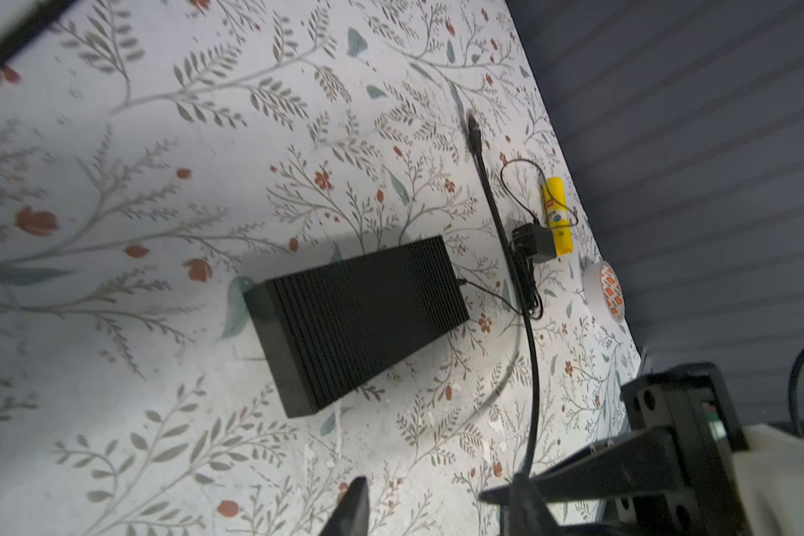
Would moving the switch at (358, 328) a bit to the right, as the camera sees it, bring it sideways closer to the yellow tube at (556, 216)?
Options: no | yes
yes
If the black adapter at (532, 245) were in the middle of the frame, which direction, right or left, would the camera turn to put the switch at (358, 328) there instead?
Options: left | right
left
Pulling the yellow tube at (556, 216) toward the side edge of the photo it's closest to: right or left?
Options: right | left
right
Sorting objects by depth in ascending order, with depth measured from the camera, which comes last, the switch at (358, 328) or the yellow tube at (556, 216)?
Options: the switch | the yellow tube
the yellow tube
